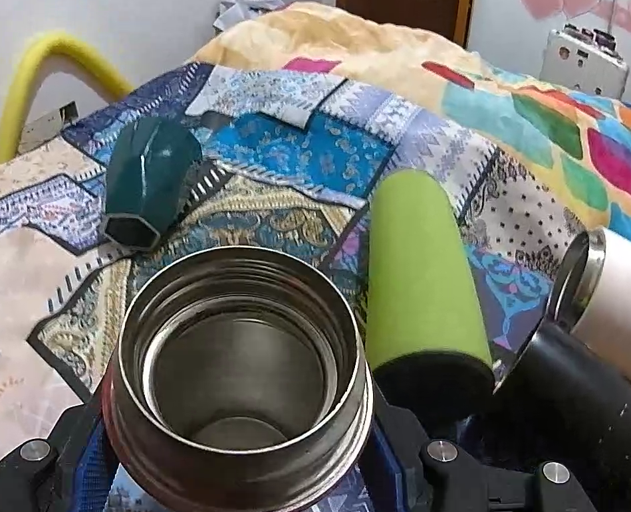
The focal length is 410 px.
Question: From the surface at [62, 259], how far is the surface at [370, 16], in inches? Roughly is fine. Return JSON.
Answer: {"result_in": 109}

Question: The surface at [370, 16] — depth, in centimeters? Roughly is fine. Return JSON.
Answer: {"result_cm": 243}

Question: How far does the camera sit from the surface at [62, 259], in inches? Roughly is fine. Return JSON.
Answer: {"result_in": 10}

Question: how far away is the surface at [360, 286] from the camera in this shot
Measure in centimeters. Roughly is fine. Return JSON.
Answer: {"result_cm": 27}

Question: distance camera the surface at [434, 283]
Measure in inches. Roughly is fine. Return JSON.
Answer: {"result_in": 8}

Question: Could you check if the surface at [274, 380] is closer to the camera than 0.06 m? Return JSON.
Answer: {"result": false}

